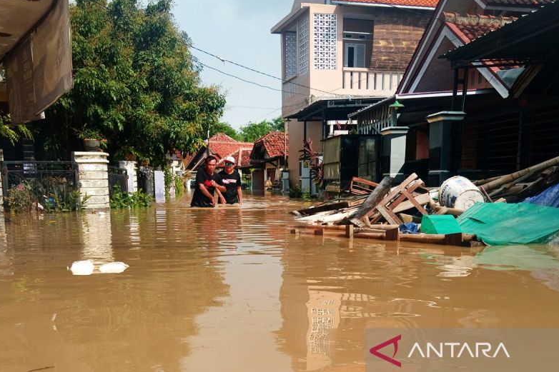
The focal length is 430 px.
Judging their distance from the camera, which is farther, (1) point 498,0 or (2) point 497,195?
(1) point 498,0

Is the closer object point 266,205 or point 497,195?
point 497,195

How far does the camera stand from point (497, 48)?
26.6 feet

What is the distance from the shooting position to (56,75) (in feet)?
17.5

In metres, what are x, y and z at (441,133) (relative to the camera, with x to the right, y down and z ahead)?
(3.48, -1.12, 9.30)

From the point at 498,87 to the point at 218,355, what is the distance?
34.4ft

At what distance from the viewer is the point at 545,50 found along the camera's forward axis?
8.71 meters

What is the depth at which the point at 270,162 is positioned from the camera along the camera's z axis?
105 feet

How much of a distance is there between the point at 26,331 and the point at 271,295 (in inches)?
65.5

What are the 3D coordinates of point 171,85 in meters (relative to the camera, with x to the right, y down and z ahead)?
(-4.07, -3.81, 16.34)

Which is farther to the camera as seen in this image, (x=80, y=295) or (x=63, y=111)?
(x=63, y=111)

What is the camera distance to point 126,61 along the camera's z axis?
1404cm

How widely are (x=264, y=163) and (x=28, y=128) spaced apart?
67.3ft

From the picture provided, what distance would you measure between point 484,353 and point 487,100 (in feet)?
36.6

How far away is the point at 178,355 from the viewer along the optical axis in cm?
227

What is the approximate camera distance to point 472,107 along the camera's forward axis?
12.9m

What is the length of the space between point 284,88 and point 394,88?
19.2ft

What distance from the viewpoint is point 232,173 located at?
1123cm

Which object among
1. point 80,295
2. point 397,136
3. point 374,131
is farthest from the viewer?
point 374,131

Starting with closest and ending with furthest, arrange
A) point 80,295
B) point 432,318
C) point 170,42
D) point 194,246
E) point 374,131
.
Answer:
point 432,318, point 80,295, point 194,246, point 374,131, point 170,42

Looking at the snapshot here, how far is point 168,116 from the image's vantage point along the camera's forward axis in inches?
638

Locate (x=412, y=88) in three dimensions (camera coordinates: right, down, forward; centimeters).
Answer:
(436, -321, 1417)

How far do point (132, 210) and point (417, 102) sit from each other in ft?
29.7
